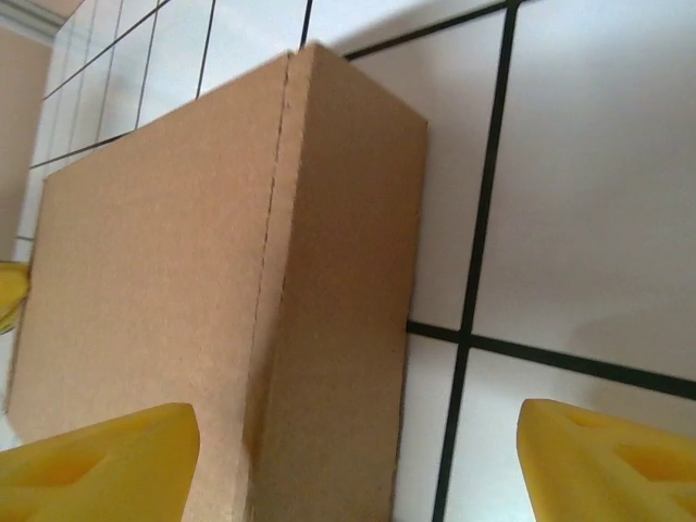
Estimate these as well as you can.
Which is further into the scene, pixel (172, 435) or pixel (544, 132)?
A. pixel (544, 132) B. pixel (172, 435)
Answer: A.
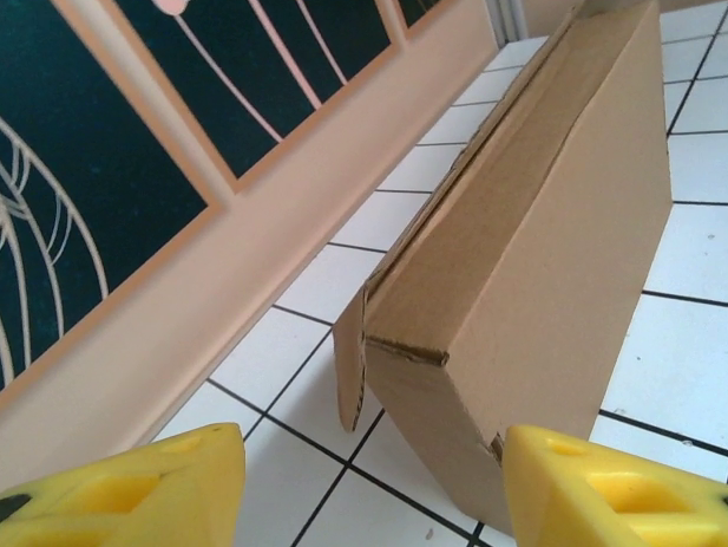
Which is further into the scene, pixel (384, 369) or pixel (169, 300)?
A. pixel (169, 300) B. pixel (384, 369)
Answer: A.
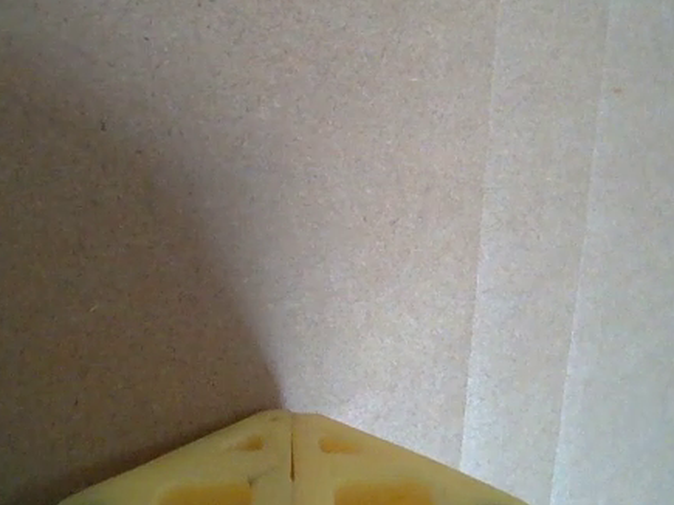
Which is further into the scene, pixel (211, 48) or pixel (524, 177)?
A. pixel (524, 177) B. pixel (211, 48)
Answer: A.
